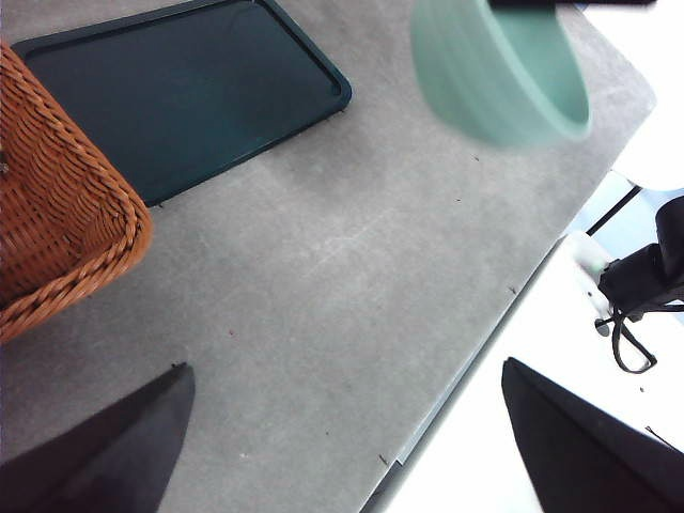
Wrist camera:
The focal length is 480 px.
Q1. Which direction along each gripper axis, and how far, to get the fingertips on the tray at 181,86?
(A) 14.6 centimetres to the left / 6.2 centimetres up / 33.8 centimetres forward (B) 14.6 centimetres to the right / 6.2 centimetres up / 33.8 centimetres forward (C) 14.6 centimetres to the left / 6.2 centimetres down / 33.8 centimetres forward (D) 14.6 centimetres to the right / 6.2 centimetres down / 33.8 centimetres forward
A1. (A)

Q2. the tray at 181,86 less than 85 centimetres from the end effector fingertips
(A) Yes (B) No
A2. (A)

